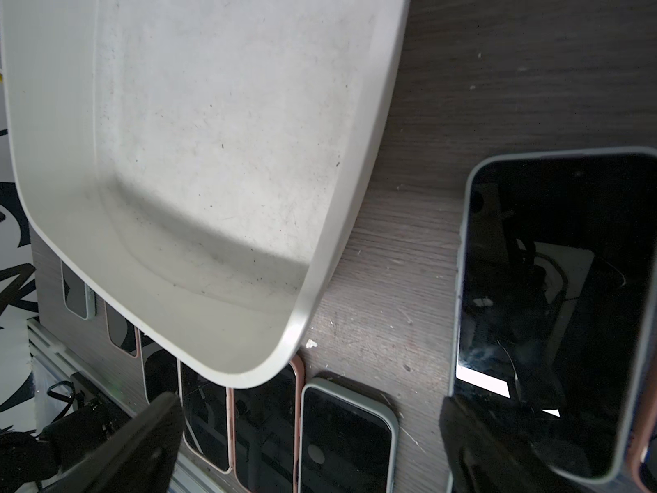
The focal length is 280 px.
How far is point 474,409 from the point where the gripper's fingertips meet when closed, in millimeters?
47

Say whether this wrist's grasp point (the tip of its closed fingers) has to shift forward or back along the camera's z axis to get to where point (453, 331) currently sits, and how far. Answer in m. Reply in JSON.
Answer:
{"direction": "forward", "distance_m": 0.068}

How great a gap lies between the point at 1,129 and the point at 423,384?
72.8 centimetres

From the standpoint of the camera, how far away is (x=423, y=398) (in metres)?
0.181

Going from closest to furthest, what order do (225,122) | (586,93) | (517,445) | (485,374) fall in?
(517,445)
(586,93)
(485,374)
(225,122)

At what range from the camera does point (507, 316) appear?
147mm

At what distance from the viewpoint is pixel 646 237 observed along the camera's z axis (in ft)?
0.391

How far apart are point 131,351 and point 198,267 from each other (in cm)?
20.1

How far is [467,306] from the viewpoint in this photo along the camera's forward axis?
155mm

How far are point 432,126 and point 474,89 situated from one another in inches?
0.98

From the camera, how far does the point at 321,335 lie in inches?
8.32

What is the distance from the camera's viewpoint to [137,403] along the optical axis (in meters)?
0.372

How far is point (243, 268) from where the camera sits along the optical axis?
9.47 inches

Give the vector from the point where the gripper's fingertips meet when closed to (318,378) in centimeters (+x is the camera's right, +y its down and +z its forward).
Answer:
(-0.6, 4.5, 11.9)

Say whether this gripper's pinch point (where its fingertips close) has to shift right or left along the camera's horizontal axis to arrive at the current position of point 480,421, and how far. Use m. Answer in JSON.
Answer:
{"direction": "right", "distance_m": 0.044}

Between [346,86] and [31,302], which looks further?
[31,302]

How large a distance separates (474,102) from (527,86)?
0.023 m

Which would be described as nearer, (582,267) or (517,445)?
(517,445)

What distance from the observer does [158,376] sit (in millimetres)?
326

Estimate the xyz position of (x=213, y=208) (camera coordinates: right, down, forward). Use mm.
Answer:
(-106, -33, 250)

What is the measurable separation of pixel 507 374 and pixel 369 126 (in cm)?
14.2

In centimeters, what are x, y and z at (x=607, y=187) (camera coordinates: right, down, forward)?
(12.1, -2.4, 12.3)

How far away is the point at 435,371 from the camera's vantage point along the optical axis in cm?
17.5

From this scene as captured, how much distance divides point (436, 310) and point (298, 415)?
5.51 inches

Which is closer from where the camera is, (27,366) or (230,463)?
(230,463)

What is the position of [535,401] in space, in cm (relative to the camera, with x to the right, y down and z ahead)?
(10.8, 7.5, 14.6)

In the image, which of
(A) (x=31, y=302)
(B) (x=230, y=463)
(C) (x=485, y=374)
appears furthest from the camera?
(A) (x=31, y=302)
